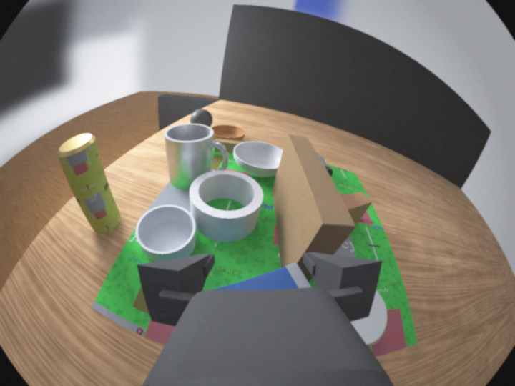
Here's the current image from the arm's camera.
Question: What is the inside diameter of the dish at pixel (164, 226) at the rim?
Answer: 7 centimeters.

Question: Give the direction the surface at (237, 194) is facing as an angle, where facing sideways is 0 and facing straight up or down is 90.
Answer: 0 degrees.

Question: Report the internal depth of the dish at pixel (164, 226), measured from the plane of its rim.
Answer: 3 centimeters.

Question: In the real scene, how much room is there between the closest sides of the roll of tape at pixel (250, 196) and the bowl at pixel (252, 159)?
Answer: 4 centimeters.

